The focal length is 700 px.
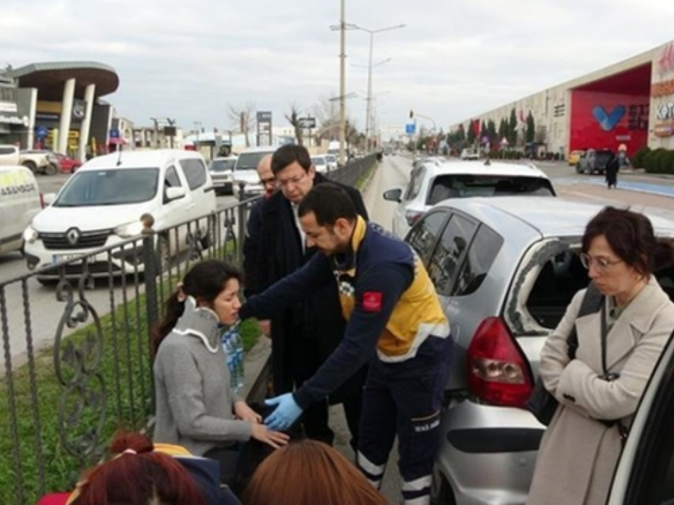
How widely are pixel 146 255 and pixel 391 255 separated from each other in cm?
167

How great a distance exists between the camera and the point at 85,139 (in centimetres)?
6927

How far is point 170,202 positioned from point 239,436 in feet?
30.9

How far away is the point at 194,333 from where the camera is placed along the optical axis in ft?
9.06

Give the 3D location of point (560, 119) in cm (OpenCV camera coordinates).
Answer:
(2439, -1459, 7626)

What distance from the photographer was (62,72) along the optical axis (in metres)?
63.3

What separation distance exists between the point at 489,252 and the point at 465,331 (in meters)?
0.43

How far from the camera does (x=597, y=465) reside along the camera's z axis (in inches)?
83.6

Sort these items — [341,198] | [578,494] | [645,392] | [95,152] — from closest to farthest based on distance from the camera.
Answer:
[645,392] → [578,494] → [341,198] → [95,152]

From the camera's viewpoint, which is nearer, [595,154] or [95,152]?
[595,154]

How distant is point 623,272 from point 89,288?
7.33ft

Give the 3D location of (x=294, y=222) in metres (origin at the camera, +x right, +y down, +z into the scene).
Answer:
(-0.24, -0.17, 3.99)

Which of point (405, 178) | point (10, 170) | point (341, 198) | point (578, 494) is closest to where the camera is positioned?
point (578, 494)

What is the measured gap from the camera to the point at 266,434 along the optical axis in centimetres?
269

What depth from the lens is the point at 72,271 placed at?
309 centimetres

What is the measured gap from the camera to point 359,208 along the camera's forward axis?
3846 millimetres

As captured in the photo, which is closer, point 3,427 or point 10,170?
point 3,427

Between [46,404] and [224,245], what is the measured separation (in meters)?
2.04

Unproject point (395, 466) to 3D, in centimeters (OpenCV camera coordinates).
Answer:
(36, 132, 431)

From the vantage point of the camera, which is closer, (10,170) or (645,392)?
(645,392)

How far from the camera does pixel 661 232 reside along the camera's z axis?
3.10 meters

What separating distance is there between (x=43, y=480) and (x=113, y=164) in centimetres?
979

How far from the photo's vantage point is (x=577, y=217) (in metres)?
3.47
